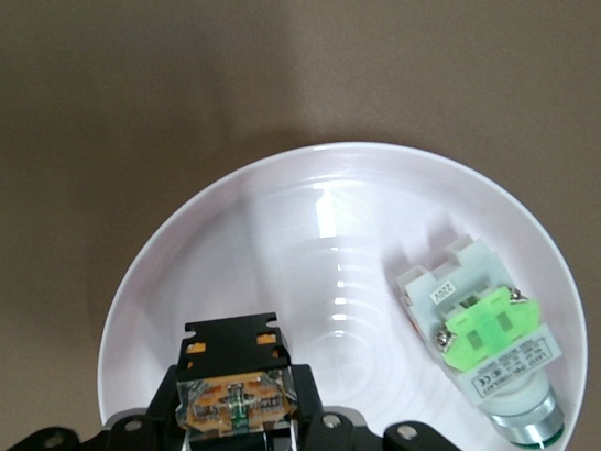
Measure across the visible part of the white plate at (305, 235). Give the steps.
Physical size ~ 17.0 cm
Edge pixels: (133, 263), (585, 341)
Size in pixels = sqrt((585 - 133)**2 + (341 - 263)**2) = 459 px
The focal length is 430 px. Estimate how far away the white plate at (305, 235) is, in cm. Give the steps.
Distance = focal length * physical size / size in pixels = 430 * 17.0 / 459 = 15.9 cm
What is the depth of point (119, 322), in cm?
15.6
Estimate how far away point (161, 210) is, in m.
0.16
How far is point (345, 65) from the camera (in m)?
0.15
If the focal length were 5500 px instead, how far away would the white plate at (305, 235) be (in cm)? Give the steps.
Distance = focal length * physical size / size in pixels = 5500 * 17.0 / 459 = 203.7 cm
